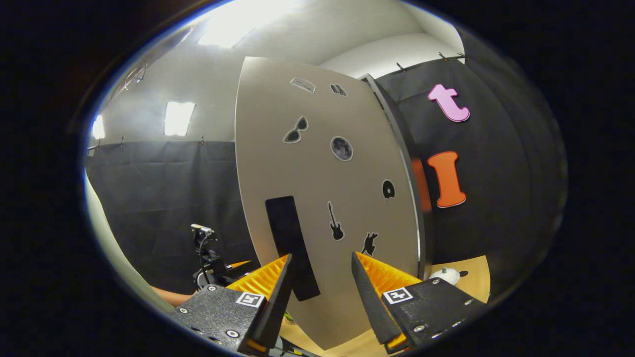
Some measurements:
Estimate the camera's range to the grey cabinet door at 322,198.
[A] 17 centimetres
[B] 12 centimetres
[A]
Estimate the camera's range to the point at 262,84.
[A] 31 centimetres
[B] 17 centimetres
[C] 9 centimetres
[D] 5 centimetres
[B]
Estimate the camera's range to the point at 439,239.
[A] 32 centimetres
[B] 46 centimetres
[B]
Estimate the camera's range to the point at 440,108.
[A] 45 centimetres
[B] 78 centimetres
[A]
Estimate the camera's range to the point at 421,111.
[A] 406 centimetres
[B] 203 centimetres
[C] 51 centimetres
[D] 102 centimetres
[C]
